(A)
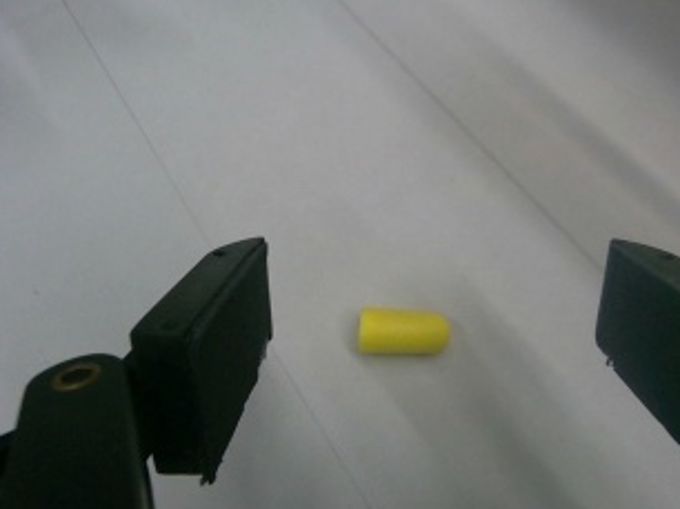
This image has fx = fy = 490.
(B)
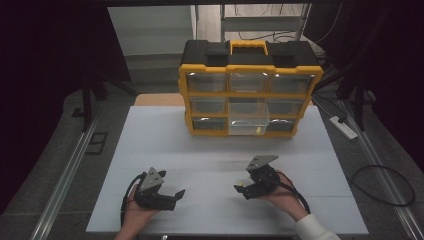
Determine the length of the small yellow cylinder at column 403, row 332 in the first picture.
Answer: 2.5 cm
